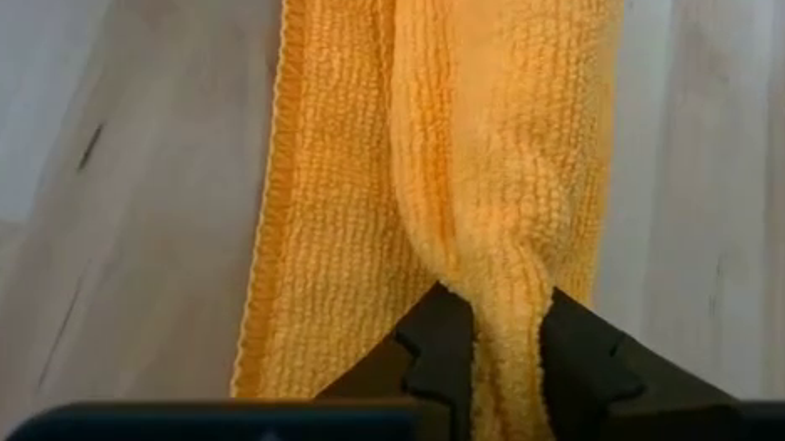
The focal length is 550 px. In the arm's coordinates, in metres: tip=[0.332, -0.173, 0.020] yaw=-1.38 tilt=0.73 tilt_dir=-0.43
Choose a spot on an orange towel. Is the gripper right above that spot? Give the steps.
Orange towel: at (470, 123)
Going straight down, the gripper lands at: (490, 289)
Offset right in the image: about -0.015 m
Offset up in the image: about 0.026 m
Image right, in the arm's axes = (cos(yaw), sin(yaw)) = (cos(-1.38), sin(-1.38)) = (0.190, -0.982)
Image up, in the arm's axes = (-sin(yaw), cos(yaw)) = (0.982, 0.190)
Move = offset right * image right + offset up * image up = -0.015 * (0.190, -0.982) + 0.026 * (0.982, 0.190) = (0.023, 0.020) m
New position = tip + move = (0.332, -0.173) + (0.023, 0.020) = (0.355, -0.153) m
Length of the move = sqrt(0.023^2 + 0.020^2) = 0.030 m
Lined up (within 0.02 m)? 0.030 >= 0.02, so no
